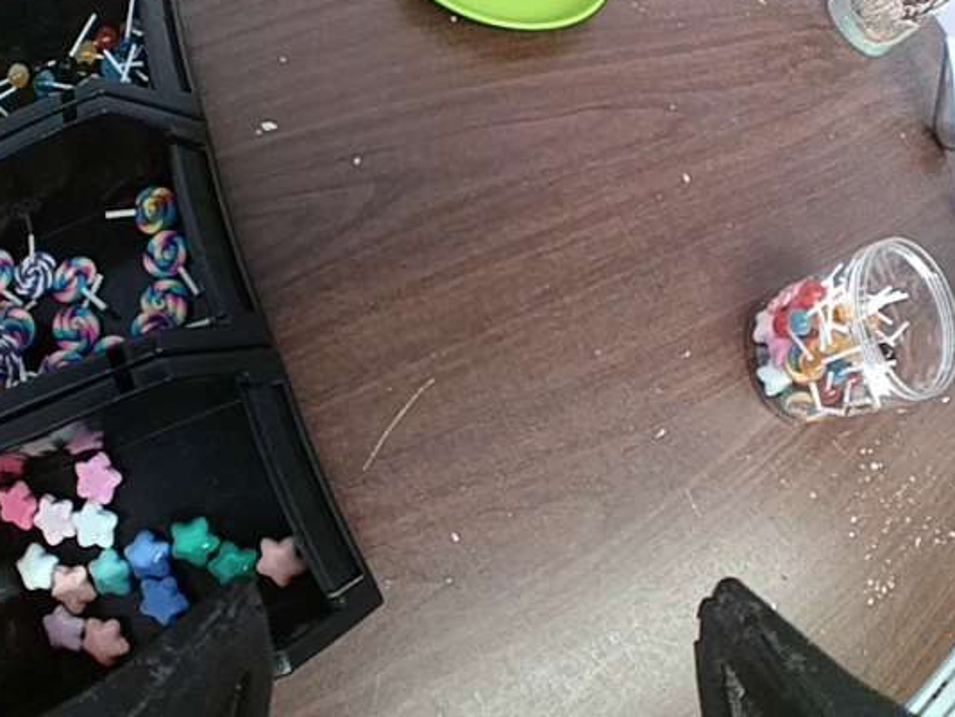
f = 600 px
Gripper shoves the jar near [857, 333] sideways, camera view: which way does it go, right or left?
Right
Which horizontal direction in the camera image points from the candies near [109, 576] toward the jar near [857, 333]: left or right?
Right
